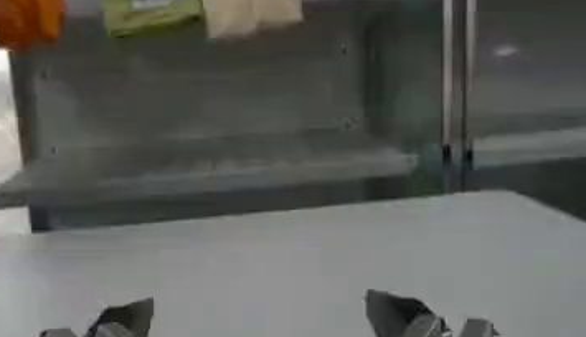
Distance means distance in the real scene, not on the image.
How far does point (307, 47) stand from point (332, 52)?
6.7 cm

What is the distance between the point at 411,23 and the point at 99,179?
748mm

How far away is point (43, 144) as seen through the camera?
4.615 ft

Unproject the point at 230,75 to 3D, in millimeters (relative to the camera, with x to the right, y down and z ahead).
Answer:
(-167, -244, 1441)

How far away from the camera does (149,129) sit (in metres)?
1.44

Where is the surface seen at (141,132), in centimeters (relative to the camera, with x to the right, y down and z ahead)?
(-40.7, -9.4, 143.8)

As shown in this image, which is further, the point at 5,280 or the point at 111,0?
the point at 111,0

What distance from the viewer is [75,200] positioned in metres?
1.06

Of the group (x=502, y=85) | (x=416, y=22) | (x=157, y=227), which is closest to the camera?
(x=157, y=227)

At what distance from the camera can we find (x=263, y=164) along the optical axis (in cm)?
116.3

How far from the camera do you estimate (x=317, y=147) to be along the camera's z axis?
128.2 cm

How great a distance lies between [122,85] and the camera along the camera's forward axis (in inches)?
55.41

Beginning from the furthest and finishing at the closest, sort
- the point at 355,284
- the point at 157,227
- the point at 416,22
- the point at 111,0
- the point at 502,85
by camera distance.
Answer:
1. the point at 502,85
2. the point at 416,22
3. the point at 111,0
4. the point at 157,227
5. the point at 355,284

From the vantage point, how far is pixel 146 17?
3.385 feet

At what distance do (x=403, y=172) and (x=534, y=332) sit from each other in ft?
2.83

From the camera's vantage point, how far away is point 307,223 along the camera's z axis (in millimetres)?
549

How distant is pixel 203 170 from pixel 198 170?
11 mm

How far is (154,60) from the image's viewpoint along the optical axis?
140.7 cm

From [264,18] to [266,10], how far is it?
16mm

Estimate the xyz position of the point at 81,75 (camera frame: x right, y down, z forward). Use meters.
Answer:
(-0.549, -0.242, 1.389)

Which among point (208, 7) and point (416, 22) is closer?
point (208, 7)

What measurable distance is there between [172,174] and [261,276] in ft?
2.43

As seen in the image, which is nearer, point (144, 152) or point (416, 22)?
point (416, 22)
